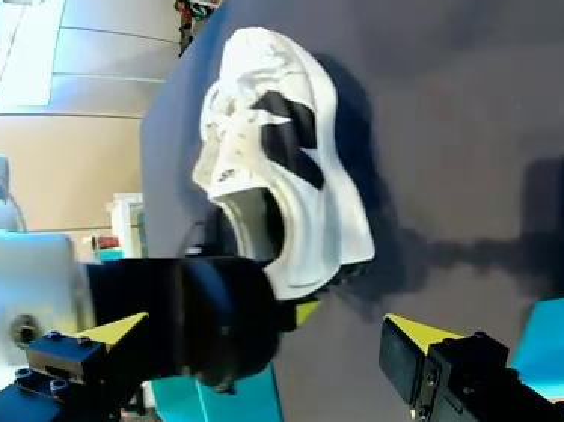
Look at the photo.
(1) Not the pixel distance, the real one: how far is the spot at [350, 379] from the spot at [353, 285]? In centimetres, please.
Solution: 13.2 cm
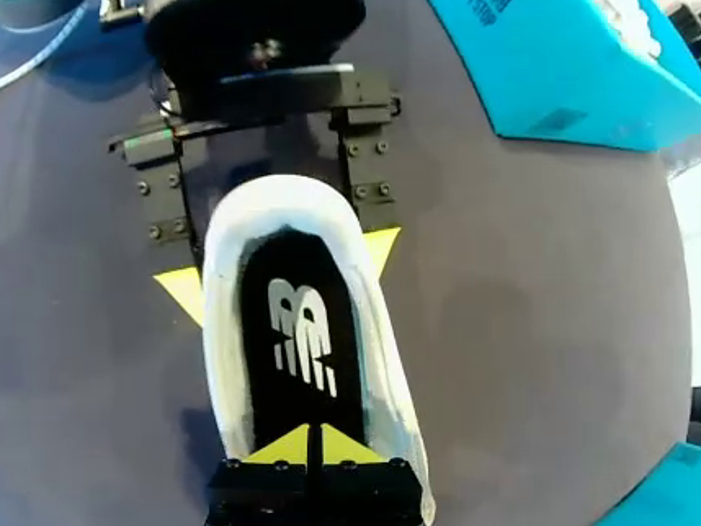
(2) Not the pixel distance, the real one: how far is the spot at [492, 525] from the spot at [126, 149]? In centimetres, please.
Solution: 35.3 cm
